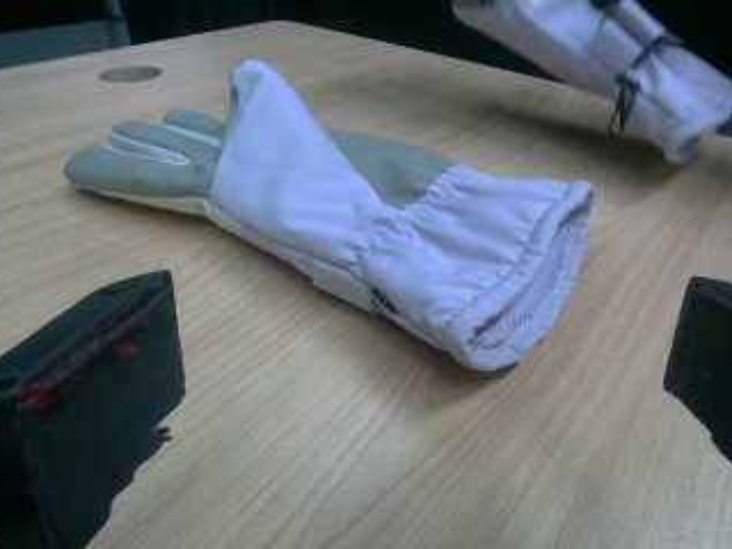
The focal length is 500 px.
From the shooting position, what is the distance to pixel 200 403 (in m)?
0.157

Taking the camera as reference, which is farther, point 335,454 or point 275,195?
point 275,195

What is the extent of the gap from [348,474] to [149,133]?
0.711ft

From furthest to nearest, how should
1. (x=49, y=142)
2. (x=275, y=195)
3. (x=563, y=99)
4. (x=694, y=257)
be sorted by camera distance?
(x=563, y=99)
(x=49, y=142)
(x=694, y=257)
(x=275, y=195)

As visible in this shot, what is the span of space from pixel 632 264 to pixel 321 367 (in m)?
0.153

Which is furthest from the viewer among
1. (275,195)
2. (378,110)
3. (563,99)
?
(563,99)

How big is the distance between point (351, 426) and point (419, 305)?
1.71 inches

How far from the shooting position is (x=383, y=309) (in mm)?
177

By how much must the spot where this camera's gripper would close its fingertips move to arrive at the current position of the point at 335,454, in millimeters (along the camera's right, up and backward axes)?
(-21, -45, -31)

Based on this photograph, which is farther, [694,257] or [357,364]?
[694,257]

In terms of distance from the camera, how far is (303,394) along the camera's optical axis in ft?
0.529

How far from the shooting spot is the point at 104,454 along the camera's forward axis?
68 millimetres

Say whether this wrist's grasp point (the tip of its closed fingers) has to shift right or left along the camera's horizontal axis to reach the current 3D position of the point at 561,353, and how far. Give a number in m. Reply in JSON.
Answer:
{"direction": "right", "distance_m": 0.059}

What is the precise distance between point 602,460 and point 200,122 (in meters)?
0.257

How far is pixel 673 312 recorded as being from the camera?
0.199 meters

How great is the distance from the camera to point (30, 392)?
0.185ft

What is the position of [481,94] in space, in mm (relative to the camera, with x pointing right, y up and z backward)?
(96, 149, -409)

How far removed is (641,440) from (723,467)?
0.075 ft

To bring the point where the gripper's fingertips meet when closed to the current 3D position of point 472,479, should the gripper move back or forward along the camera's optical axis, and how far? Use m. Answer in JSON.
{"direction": "forward", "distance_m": 0.026}

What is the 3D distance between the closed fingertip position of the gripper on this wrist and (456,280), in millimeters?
54

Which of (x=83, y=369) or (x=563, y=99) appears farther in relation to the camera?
(x=563, y=99)

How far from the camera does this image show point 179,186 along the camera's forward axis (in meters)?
0.225

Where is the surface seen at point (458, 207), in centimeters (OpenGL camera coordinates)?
(3.7, 2.7, -19.7)

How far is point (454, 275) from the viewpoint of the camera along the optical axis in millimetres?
166

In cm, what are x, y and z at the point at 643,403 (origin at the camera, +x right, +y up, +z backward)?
(9.2, -4.3, -16.2)

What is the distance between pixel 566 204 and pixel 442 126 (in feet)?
0.613

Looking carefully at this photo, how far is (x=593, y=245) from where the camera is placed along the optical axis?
0.777ft
